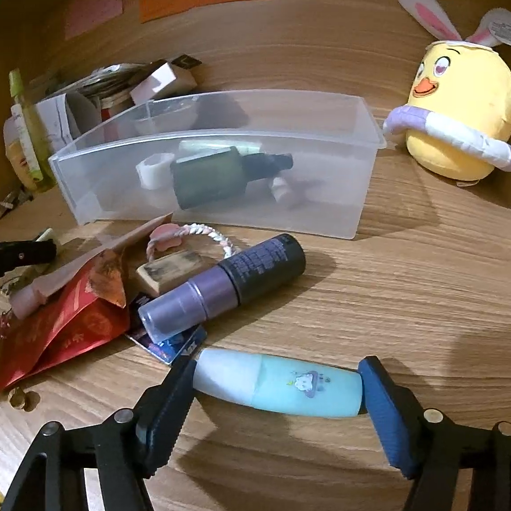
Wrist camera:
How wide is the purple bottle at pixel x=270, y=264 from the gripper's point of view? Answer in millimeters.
Something like 22 millimeters.
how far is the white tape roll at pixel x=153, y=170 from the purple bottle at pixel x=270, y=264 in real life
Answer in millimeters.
It's about 111 millimeters.
